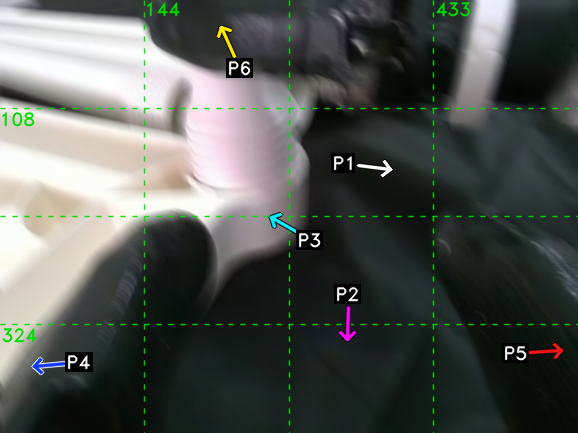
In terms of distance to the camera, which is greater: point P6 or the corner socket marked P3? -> The corner socket marked P3
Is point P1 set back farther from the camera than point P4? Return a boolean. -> True
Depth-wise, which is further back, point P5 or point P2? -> Point P2
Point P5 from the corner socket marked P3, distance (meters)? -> 0.157 metres
